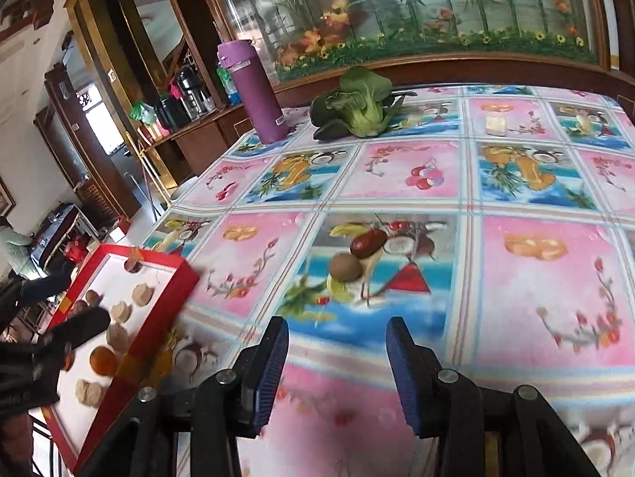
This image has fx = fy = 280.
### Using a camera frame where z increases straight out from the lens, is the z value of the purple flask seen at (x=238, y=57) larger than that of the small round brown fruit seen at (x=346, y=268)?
Yes.

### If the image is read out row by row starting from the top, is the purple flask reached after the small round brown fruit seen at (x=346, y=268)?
No.

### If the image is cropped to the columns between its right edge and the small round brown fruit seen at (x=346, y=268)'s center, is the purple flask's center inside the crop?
No.

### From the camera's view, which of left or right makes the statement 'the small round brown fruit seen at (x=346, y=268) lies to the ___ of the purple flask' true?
Right.

